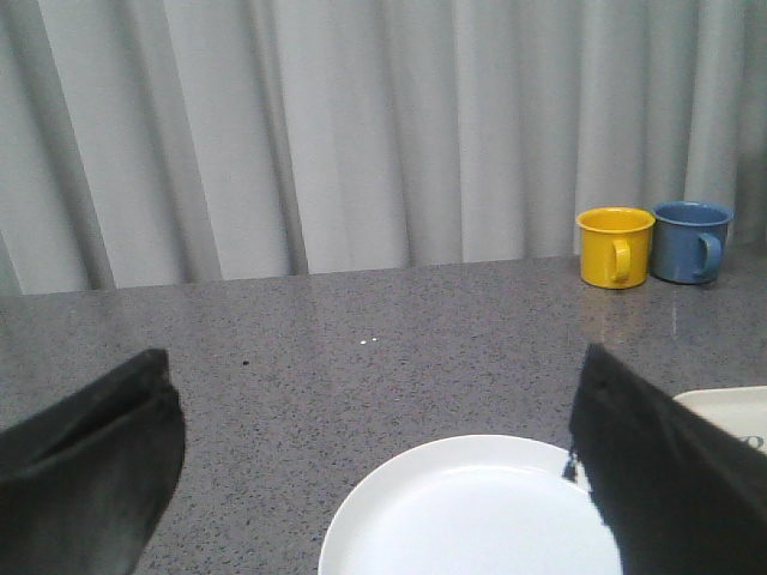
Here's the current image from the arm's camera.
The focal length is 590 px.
**From the camera, how far is the blue mug at [690, 228] (cm)? Return JSON.**
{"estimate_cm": 59}

**What depth would a depth sensor at the camera report for the yellow mug at [616, 232] (cm)? Return JSON.**
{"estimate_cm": 59}

**real length of the yellow mug at [616, 232] (cm)? Return JSON.**
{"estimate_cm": 9}

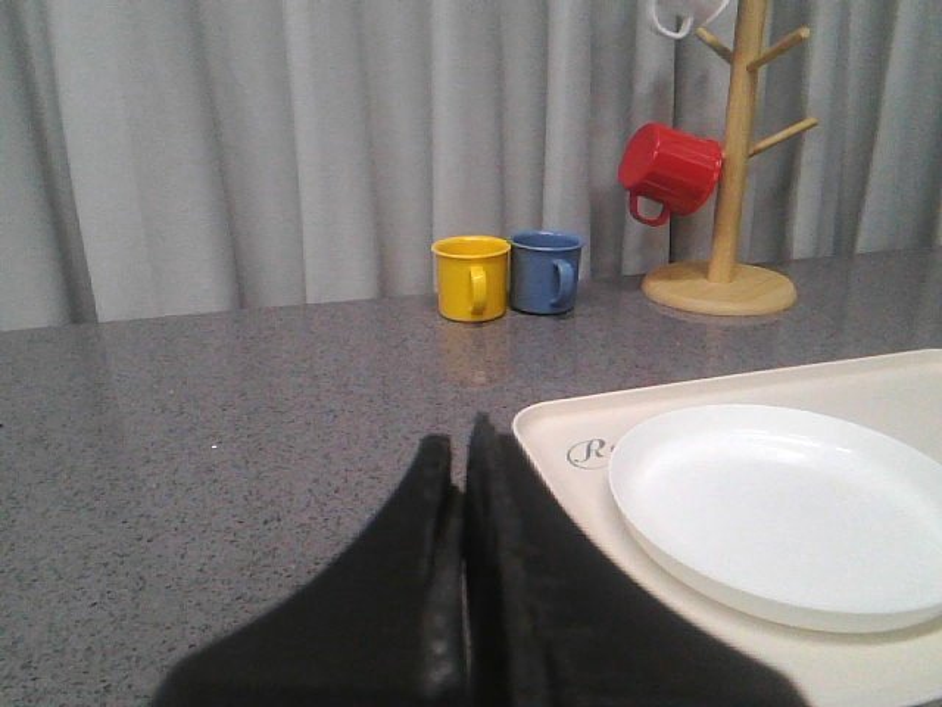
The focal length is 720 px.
**From the camera, how far is the yellow mug at [473, 261] (cm)? Return JSON.**
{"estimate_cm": 67}

**What depth would a depth sensor at the camera report for the blue mug at [545, 257] (cm)? Return JSON.**
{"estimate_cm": 69}

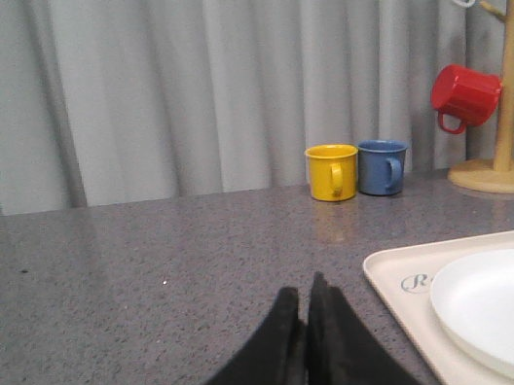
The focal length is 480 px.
**From the camera, how far is the blue mug at [382, 156] (cm)? Return JSON.**
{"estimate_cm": 67}

**What depth would a depth sensor at the camera report for the yellow mug at [332, 160] (cm)? Return JSON.**
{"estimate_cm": 66}

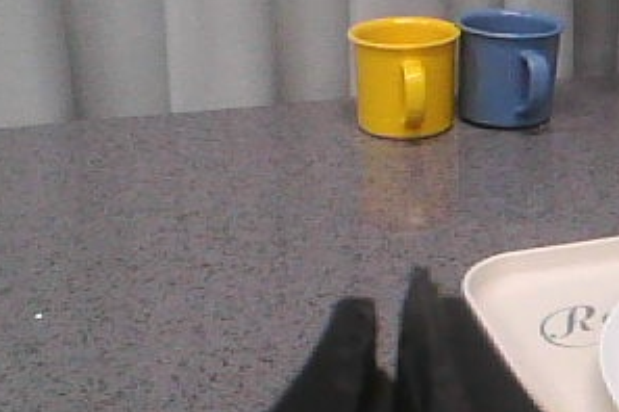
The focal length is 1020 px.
**From the camera, how far is the yellow mug at [407, 53] (cm)? Return JSON.**
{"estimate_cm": 66}

**What depth would a depth sensor at the camera report for the blue mug at [509, 46] (cm)? Return JSON.**
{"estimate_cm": 68}

